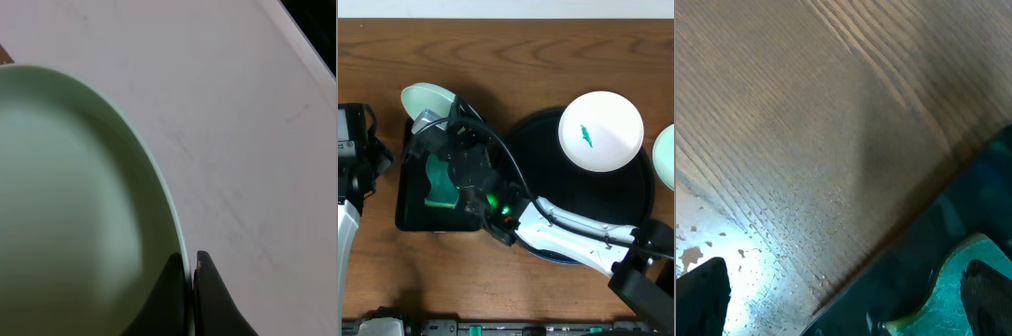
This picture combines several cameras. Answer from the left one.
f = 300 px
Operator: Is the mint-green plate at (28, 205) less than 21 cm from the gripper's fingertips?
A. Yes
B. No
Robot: A. Yes
